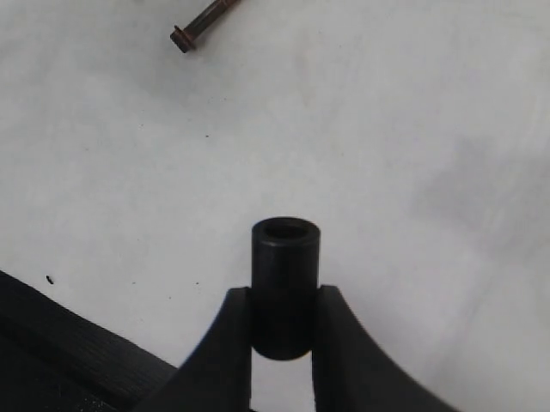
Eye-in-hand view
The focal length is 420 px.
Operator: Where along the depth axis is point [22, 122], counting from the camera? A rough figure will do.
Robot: Approx. 34 cm.
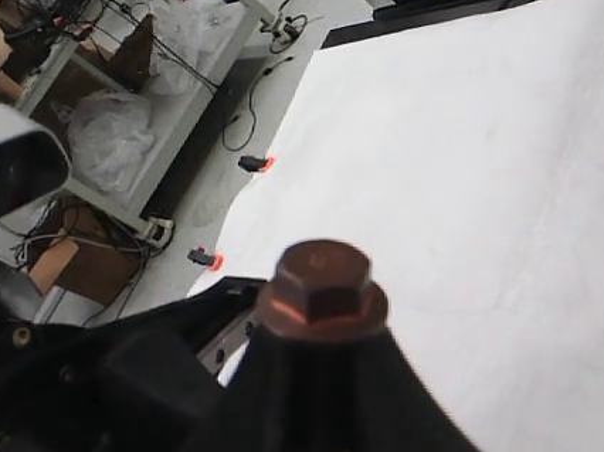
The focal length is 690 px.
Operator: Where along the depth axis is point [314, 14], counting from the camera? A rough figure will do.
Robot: Approx. 269 cm.
